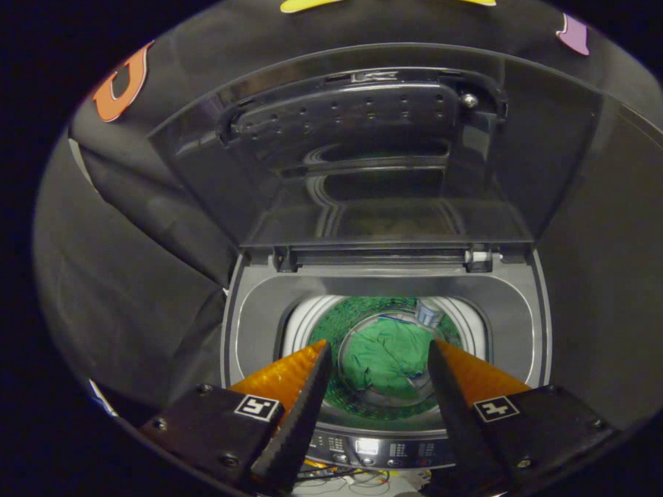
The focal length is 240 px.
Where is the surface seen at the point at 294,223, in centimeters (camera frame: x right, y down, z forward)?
(-3.8, -2.8, 23.5)

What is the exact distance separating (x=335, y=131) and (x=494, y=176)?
0.122 metres

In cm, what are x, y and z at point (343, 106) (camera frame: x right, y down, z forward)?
(0.2, -10.1, 12.3)

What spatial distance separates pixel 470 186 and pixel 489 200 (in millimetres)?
23

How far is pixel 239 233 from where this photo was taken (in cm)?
26.7

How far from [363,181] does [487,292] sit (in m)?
0.176

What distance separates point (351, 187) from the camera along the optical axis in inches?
7.21

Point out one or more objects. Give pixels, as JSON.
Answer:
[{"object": "dark lid", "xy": [379, 161]}, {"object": "green garment", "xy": [384, 358]}]

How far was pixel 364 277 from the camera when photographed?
0.731ft

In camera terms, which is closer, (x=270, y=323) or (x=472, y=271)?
(x=472, y=271)

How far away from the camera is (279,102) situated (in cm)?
12.6

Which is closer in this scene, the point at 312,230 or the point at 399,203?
the point at 399,203

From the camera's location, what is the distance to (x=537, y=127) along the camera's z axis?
0.292 feet

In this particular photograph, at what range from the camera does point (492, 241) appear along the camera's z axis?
18.9 centimetres

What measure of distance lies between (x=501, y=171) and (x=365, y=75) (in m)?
0.124

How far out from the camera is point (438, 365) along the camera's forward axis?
0.367ft

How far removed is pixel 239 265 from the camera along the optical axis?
278 mm

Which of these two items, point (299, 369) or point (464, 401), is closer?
point (464, 401)
